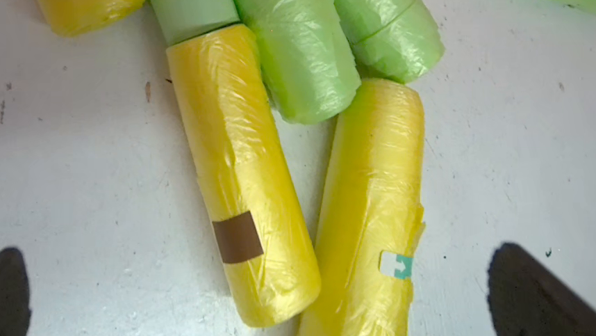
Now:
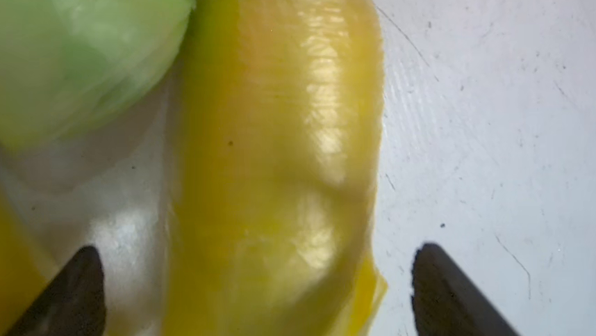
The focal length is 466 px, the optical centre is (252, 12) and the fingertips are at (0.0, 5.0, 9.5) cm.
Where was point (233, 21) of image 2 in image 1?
[372, 92]
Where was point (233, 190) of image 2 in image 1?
[368, 158]
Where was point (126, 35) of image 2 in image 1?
[344, 85]
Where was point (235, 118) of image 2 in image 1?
[372, 125]
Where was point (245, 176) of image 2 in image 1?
[374, 152]
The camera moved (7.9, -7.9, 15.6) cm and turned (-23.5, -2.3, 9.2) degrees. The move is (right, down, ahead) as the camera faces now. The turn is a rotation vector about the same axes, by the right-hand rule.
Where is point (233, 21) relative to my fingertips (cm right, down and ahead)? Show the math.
Match in image 1: (372, 92)
Lens distortion: small
Corrected for the turn = (372, 92) rotated by (23.5, 2.3, -9.2) degrees = (391, -124)
Shift in x = 391 - 233 = 158 px
Pixels from centre = 391 - 252 = 139 px
Depth = (focal length · move right - pixels from centre · move ahead) / shift = (466 · 7.9 - 139 · 15.6) / 158 = (3681.4 - 2168.4) / 158 = 1513 / 158 = 9.6 cm
Right of the camera = (x - centre x) · depth / focal length = (233 - 252) · 9.6 / 466 = -0.4 cm
Down from the camera = (y - centre y) · depth / focal length = (21 - 12) · 9.6 / 466 = 0.2 cm
Offset = (right, down, depth) - fingertips = (-0.4, 0.2, 9.6) - (0.0, 5.0, 9.5) = (-0.4, -4.8, 0.1) cm
Would closing now pinch that exact spot? no
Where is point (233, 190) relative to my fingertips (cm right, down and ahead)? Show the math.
Match in image 1: (368, 158)
Lens distortion: small
Corrected for the turn = (368, 158) rotated by (23.5, 2.3, -9.2) degrees = (390, -58)
Shift in y = -58 - 190 = -248 px
Pixels from centre = -58 - 12 = -70 px
Depth = (focal length · move down - pixels from centre · move ahead) / shift = (466 · (-7.9) - (-70) · 15.6) / (-248) = (-3681.4 - (-1092)) / (-248) = -2589.4 / (-248) = 10.4 cm
Right of the camera ≈ -0.4 cm
Down from the camera ≈ 3.7 cm
Offset = (right, down, depth) - fingertips = (-0.4, 3.7, 10.4) - (0.0, 5.0, 9.5) = (-0.4, -1.3, 0.9) cm
Would closing now pinch that exact spot? maybe
